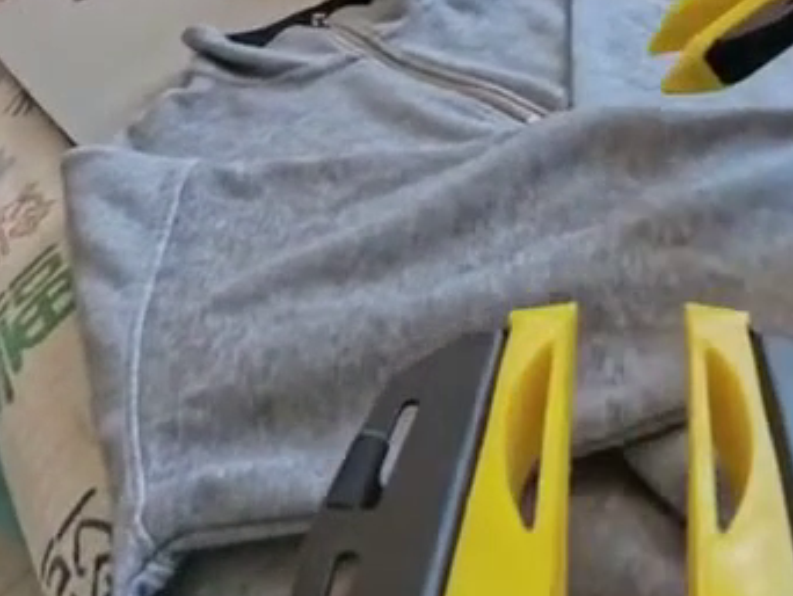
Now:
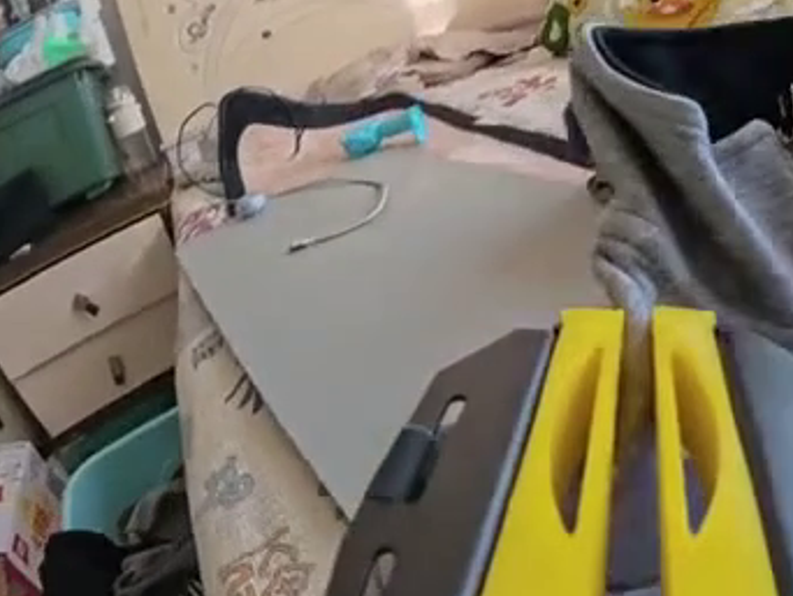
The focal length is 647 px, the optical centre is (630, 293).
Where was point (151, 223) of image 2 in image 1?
out of view
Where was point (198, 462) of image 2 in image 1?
out of view
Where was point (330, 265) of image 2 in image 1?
[109, 3]
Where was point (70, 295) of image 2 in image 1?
out of view
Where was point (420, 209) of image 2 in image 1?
out of view
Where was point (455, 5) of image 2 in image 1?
out of view
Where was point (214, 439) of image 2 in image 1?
out of view
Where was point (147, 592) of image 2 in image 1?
out of view
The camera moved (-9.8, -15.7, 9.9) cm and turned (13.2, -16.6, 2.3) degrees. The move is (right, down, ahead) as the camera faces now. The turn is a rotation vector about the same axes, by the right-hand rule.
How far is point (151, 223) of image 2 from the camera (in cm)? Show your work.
In image 1: out of view, so can't triangulate
Depth ≈ 134.0 cm
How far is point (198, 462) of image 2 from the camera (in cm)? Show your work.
In image 1: out of view, so can't triangulate
Depth ≈ 57.9 cm
